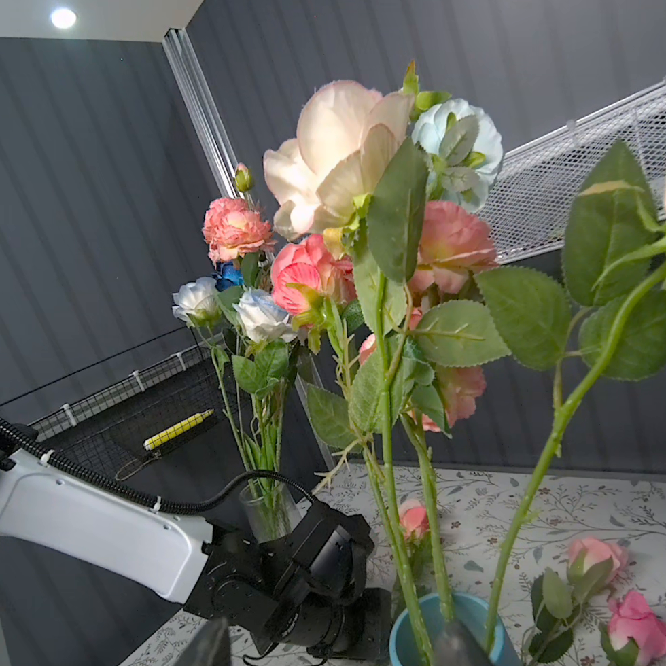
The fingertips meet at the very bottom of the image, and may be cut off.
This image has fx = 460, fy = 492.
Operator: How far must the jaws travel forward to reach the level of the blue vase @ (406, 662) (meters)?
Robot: 0.120 m.
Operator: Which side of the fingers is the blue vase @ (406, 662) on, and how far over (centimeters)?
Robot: Right by 4.7 cm.
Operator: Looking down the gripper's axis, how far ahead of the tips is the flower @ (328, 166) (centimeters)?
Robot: 18.0 cm.
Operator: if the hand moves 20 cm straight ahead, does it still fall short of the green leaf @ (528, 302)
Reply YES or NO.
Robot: NO.
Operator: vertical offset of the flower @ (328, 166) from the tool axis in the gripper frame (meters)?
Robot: Up by 0.076 m.
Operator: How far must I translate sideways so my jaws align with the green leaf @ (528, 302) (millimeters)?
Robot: Right by 82 mm.
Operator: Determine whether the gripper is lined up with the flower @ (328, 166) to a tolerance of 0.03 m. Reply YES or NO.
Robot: NO.
